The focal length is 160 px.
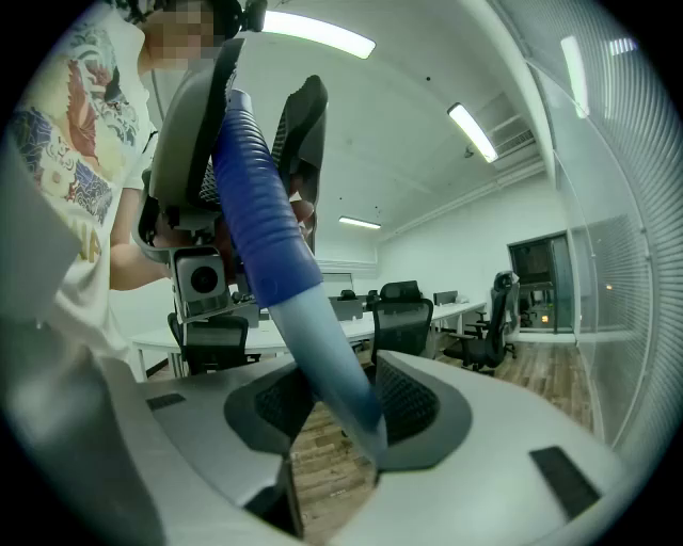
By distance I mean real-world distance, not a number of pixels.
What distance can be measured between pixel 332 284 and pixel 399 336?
4690 mm

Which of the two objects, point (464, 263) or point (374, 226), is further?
point (374, 226)

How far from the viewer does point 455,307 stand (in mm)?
2673

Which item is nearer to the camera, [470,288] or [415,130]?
[415,130]

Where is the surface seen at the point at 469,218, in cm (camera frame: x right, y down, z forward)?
(304.5, -131.4, 325.0)

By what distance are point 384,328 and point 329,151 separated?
10.937 ft

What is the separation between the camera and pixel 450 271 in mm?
3733

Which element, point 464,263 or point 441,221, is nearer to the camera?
point 464,263

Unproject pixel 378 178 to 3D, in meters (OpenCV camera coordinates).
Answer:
(0.853, -2.316, 3.633)

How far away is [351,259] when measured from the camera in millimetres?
5948

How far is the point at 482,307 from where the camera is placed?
9.322ft

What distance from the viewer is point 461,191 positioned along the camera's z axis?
3.349 m

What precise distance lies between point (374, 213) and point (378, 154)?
2462 millimetres

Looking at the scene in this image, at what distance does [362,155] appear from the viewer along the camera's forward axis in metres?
2.919

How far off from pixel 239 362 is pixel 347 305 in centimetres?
146.2

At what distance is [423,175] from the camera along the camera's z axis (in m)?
3.387

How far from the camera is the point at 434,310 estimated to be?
253.7 cm
